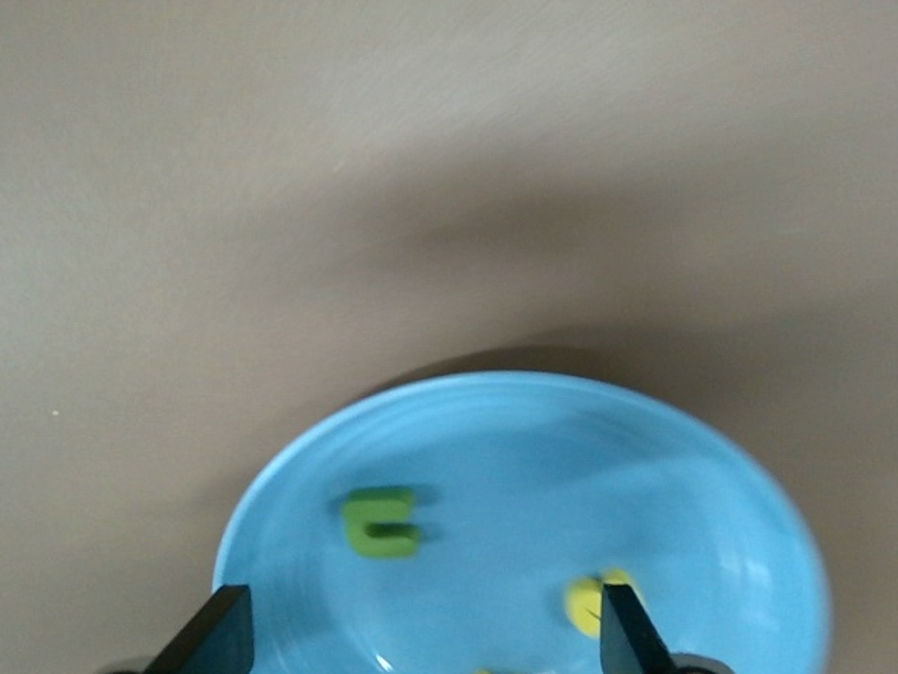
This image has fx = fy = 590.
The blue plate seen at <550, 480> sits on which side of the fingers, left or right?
right

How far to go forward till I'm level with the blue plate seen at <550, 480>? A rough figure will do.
1 inch

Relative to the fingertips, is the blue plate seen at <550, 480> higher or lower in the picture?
higher

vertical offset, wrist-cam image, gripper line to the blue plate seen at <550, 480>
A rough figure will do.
1 inch up

